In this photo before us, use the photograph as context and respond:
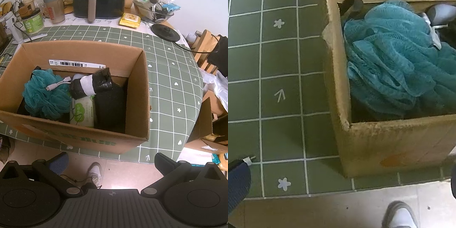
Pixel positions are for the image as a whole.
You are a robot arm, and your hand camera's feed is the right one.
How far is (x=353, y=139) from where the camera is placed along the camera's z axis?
177 millimetres

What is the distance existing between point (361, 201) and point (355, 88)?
2.757 ft

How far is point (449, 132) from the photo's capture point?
0.190 meters

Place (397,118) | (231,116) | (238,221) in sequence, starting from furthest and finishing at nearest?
(238,221) → (231,116) → (397,118)

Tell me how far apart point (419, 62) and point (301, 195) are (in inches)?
7.18

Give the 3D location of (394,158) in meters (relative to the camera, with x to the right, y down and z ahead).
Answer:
(0.041, 0.035, 0.242)

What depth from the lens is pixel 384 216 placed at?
1018 millimetres

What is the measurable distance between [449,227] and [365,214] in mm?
297

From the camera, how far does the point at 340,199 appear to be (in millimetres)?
1049

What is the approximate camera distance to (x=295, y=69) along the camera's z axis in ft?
1.204

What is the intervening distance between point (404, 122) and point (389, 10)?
12.2cm

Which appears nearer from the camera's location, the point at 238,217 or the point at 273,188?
the point at 273,188

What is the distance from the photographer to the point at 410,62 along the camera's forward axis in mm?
238

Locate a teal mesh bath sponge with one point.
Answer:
(396, 59)

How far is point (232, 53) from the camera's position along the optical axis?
375 mm

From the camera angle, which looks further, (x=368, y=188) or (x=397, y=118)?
(x=368, y=188)

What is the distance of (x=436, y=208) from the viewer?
1021mm

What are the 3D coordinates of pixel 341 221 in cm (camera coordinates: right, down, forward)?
(-0.2, 36.5, 102.7)
